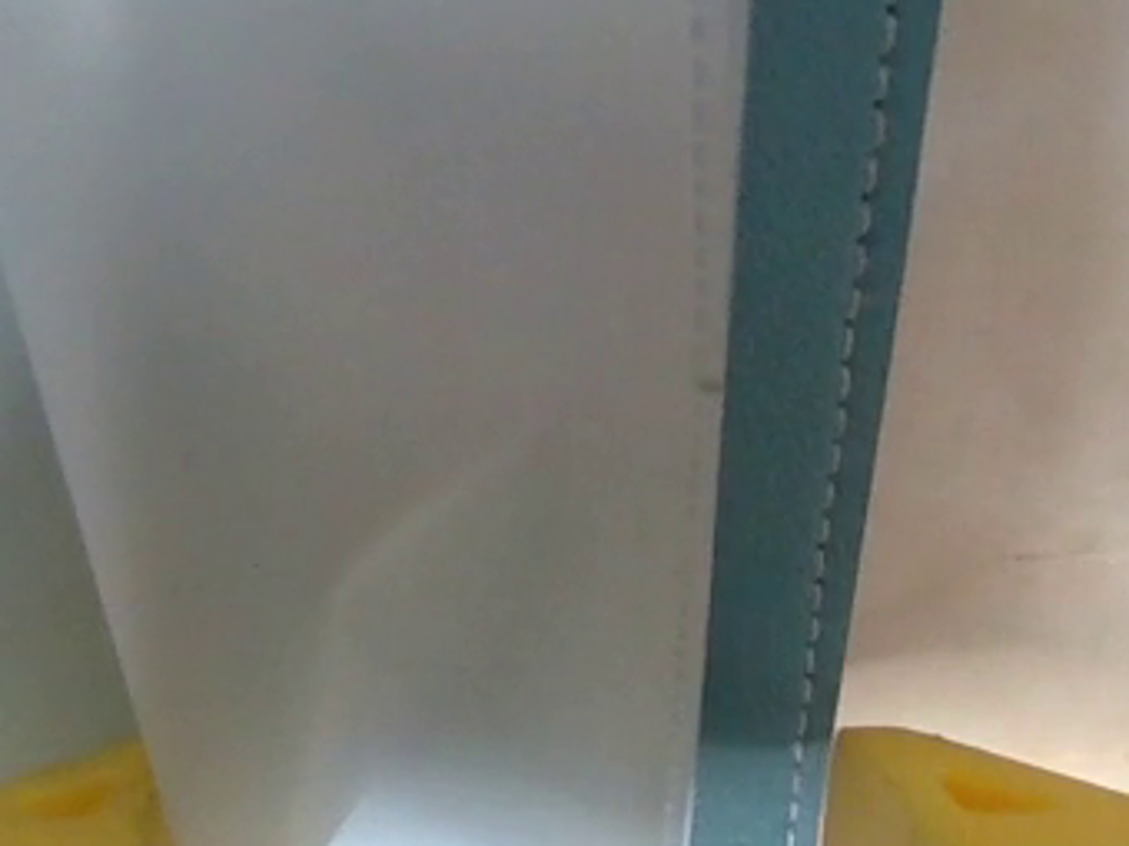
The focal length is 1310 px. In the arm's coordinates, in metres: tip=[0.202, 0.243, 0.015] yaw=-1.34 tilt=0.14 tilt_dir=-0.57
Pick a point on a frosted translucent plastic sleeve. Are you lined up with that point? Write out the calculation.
Frosted translucent plastic sleeve: pixel (363, 253)
Spot straight below the gripper: (525, 737)
Error right in the image ≈ -0.010 m
Error up in the image ≈ 0.039 m
Image right, in the arm's axes = (cos(yaw), sin(yaw)) = (cos(-1.34), sin(-1.34)) = (0.229, -0.973)
Image up, in the arm's axes = (-sin(yaw), cos(yaw)) = (0.973, 0.229)
Move = error right × image right + error up × image up = -0.010 × (0.229, -0.973) + 0.039 × (0.973, 0.229) = (0.036, 0.019) m
Goal = tip + move = (0.202, 0.243) + (0.036, 0.019) = (0.238, 0.262) m
Distance to move = √(0.036² + 0.019²) = 0.041 m
Lined up (within 0.02 m)? 0.041 ≥ 0.02, so no
